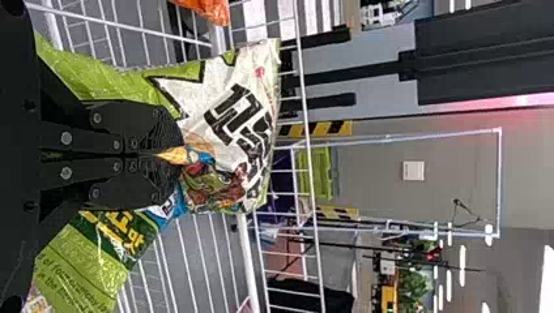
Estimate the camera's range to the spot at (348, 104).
1.44 m
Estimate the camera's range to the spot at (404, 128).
1.84 m
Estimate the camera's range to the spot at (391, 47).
1.80 m
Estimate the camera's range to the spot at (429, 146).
1.79 m
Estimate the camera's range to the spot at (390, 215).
1.94 m
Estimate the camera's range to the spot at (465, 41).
0.99 m
